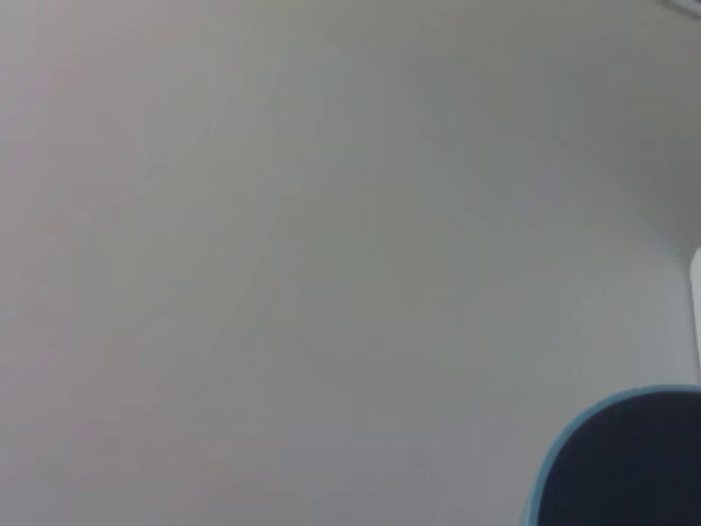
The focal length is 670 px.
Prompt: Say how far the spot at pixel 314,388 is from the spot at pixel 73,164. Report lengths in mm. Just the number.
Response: 258

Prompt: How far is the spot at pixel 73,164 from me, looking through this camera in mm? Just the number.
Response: 523

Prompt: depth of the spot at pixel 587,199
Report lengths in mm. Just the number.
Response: 691

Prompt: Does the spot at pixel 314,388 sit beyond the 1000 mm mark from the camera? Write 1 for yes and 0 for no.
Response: 0

